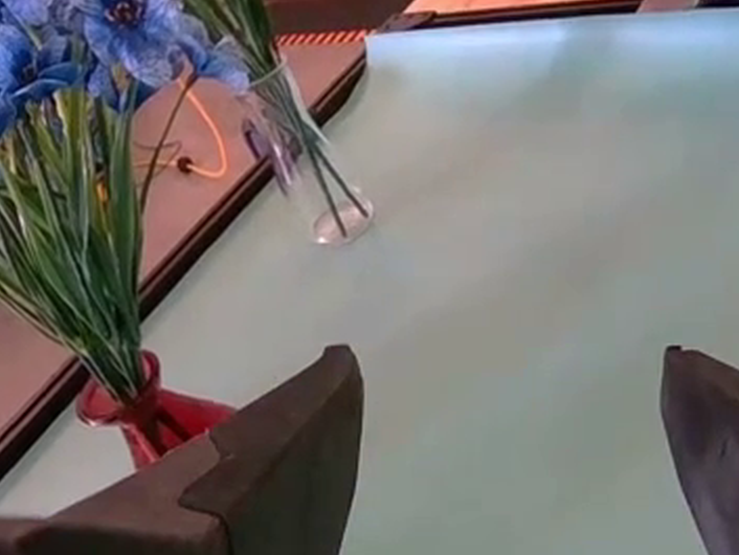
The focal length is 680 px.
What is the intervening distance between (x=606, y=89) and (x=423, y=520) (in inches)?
14.82

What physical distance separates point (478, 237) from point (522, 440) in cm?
16.8

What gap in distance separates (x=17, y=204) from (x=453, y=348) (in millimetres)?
240

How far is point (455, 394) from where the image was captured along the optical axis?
1.255 ft

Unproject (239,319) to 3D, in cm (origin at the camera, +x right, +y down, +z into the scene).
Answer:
(-9.2, 3.0, 51.1)

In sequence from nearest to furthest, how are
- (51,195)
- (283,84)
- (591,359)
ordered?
(51,195)
(591,359)
(283,84)

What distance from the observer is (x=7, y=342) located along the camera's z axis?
7.739 feet

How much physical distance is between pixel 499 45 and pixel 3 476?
0.546 metres

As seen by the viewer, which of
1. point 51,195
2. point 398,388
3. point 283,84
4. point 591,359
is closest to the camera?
point 51,195

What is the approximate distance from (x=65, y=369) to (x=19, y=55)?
14.46 inches

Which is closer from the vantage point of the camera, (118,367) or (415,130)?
(118,367)

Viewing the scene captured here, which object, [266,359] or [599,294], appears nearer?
[599,294]

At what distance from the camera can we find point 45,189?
0.249 m

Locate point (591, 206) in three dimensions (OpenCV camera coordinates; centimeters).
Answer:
(15.1, -4.8, 44.5)

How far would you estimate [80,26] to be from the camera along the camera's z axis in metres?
0.201

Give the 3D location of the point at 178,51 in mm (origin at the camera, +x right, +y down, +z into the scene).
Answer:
(-60, -72, 221)

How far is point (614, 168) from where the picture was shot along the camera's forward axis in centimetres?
46.1

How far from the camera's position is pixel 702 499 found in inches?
3.47

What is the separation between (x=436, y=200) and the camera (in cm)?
51.8

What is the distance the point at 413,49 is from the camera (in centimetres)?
71.0

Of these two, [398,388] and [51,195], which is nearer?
[51,195]

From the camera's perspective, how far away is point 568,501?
312mm

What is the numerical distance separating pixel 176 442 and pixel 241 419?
29.8 cm
